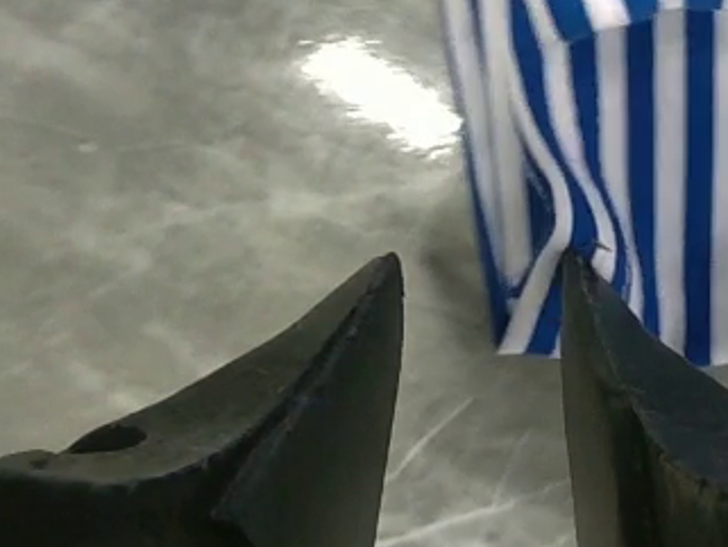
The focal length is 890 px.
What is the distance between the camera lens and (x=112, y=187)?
0.594 ft

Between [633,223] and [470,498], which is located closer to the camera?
[633,223]

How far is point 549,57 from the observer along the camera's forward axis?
144 mm

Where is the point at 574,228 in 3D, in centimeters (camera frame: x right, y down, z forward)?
(3.6, -0.8, 14.8)

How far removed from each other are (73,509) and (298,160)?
0.124 meters

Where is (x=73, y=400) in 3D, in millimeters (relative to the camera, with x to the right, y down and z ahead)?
(-59, 25, 200)

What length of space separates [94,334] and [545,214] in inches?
3.79

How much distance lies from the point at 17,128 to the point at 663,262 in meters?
0.126

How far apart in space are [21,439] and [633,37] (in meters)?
0.152

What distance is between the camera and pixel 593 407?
0.100 m

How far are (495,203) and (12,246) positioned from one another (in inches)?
3.88

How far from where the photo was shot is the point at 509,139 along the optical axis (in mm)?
155

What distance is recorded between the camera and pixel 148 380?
19.3 cm

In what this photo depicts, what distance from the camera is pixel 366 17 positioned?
0.512ft

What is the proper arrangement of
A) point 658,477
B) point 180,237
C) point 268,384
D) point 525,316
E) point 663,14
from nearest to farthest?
point 658,477 → point 268,384 → point 663,14 → point 525,316 → point 180,237

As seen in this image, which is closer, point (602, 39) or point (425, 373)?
point (602, 39)

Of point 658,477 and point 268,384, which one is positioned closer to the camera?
point 658,477

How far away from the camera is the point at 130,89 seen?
17.3cm

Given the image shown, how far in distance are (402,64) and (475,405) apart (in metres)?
0.066

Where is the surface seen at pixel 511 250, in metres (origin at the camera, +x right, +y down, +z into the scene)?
(0.027, -0.004, 0.161)

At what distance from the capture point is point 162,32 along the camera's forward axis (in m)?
0.168

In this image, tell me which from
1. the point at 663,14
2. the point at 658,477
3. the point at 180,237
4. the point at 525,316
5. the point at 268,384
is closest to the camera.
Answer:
the point at 658,477

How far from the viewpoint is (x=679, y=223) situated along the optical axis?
0.148m
